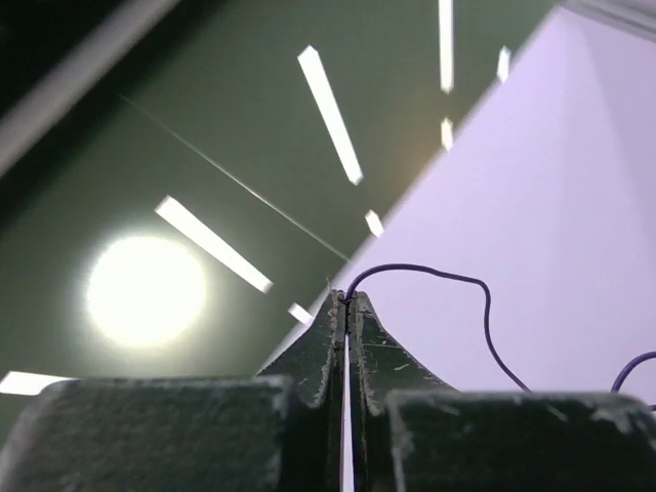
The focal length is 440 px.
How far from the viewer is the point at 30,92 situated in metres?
1.185

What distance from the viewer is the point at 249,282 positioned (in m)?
0.875

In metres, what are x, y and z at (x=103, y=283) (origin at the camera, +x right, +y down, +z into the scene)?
(-0.476, 0.079, 0.958)

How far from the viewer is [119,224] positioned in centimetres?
100.7

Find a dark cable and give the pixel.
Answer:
(420, 268)

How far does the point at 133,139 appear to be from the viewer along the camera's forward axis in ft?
3.601

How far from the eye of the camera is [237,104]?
1063 millimetres

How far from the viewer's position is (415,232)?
0.757m

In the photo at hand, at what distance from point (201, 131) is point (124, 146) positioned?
0.201m

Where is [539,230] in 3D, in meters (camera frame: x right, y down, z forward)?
(0.344, -0.026, 0.701)

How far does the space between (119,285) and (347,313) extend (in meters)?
0.938

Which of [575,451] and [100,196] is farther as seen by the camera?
[100,196]

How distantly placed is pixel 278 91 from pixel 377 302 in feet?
1.931

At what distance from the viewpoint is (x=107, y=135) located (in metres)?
1.123

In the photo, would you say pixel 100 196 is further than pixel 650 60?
Yes

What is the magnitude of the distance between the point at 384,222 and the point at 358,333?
0.693 metres

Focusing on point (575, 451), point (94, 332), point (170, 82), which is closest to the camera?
point (575, 451)

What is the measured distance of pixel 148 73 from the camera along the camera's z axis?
3.873 ft
